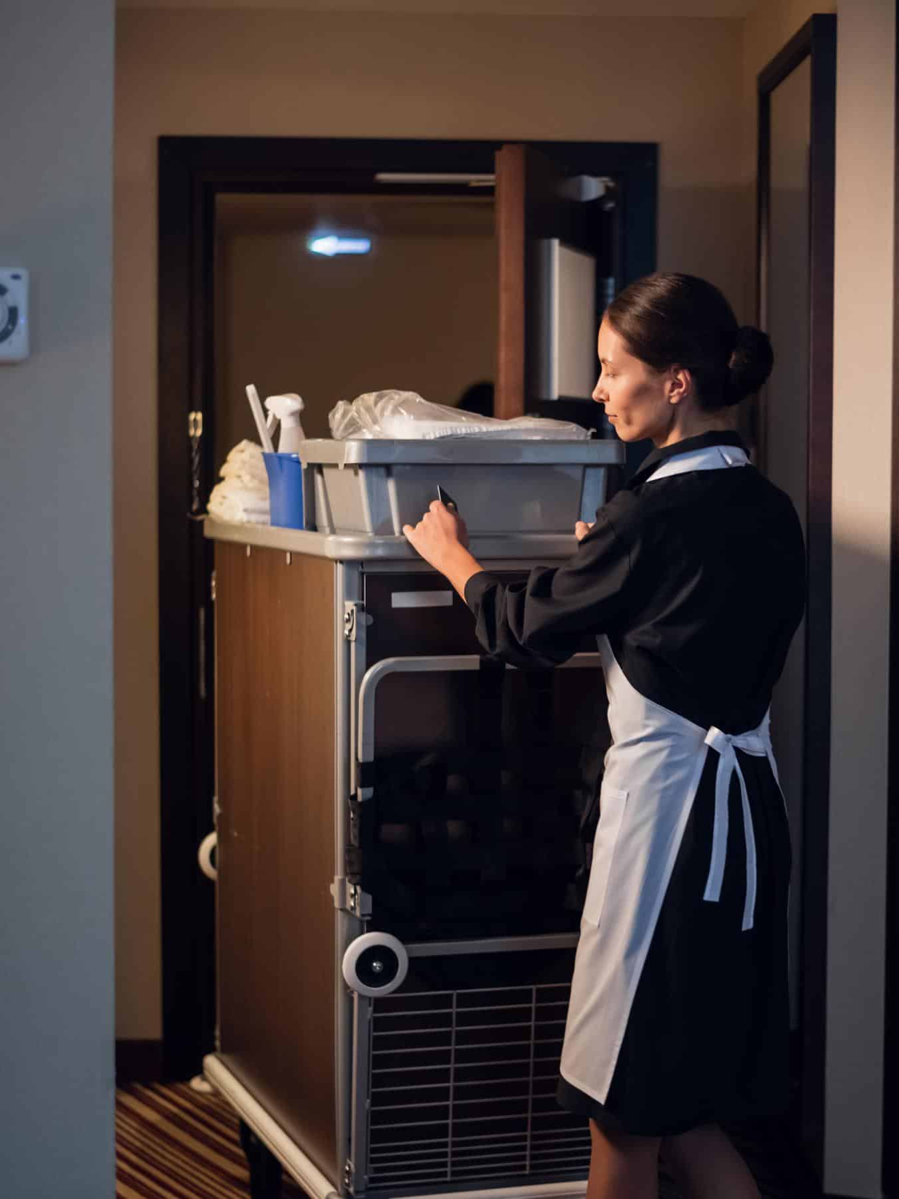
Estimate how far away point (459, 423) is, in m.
2.25
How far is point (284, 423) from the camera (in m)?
2.45
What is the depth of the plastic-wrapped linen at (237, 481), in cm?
267.0
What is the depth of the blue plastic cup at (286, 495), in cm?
243.8
